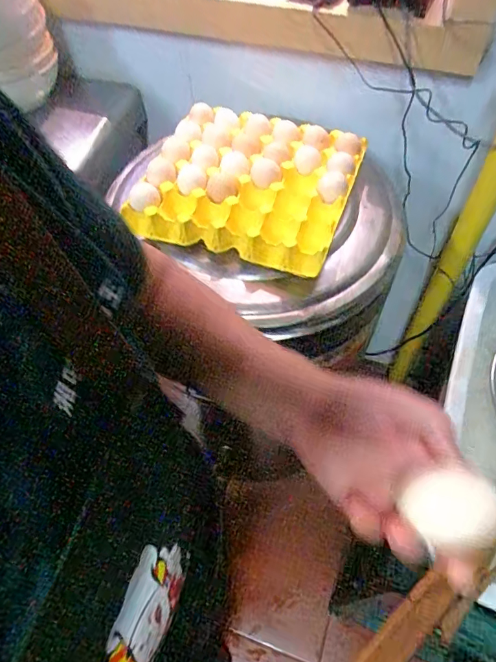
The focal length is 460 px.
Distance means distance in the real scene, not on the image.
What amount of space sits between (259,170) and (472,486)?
540 mm

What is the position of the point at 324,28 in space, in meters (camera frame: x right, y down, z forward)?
(0.112, -0.441, 0.670)

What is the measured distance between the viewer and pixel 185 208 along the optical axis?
2.106ft

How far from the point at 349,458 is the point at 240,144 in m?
0.55

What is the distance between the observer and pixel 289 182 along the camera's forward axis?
670 millimetres

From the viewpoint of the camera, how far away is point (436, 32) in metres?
0.68

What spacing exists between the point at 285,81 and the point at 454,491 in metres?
1.04

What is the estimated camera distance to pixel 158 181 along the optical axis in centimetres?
66.9

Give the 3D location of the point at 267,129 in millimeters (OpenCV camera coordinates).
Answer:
(30, -315, 719)

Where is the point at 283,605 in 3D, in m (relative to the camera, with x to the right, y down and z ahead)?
(0.087, 0.678, 1.134)

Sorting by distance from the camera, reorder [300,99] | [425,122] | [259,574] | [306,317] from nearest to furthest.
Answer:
1. [306,317]
2. [425,122]
3. [300,99]
4. [259,574]

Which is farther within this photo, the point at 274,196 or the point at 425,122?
the point at 425,122

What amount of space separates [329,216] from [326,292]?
110 millimetres

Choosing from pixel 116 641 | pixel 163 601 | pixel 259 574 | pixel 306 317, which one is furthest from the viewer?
pixel 259 574

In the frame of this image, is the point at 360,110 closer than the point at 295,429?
No

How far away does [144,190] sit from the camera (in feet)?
2.20

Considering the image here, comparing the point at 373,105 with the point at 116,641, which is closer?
the point at 116,641

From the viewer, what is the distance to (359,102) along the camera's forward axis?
0.86 metres

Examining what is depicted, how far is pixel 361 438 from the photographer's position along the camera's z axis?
0.29 metres

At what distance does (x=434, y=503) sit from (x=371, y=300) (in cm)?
46.3

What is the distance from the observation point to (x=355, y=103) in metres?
0.87

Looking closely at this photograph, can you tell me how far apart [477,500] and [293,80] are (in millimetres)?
1009

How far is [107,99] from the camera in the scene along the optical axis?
1.02 m
